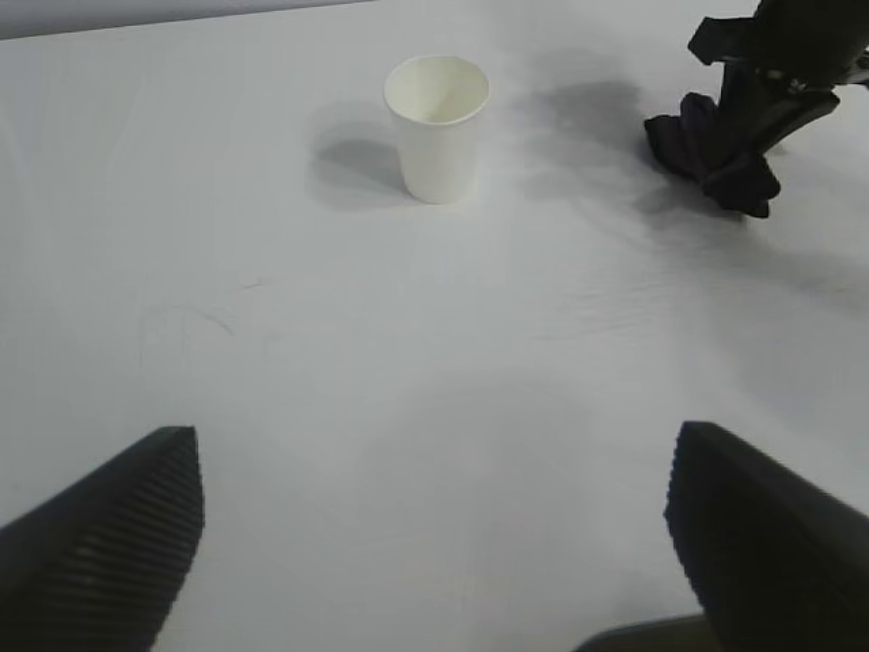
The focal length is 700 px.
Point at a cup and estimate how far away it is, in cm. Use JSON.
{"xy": [436, 95], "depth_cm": 49.8}
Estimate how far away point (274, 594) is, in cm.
34.5
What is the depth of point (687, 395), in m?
0.41
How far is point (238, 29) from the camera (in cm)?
65.1
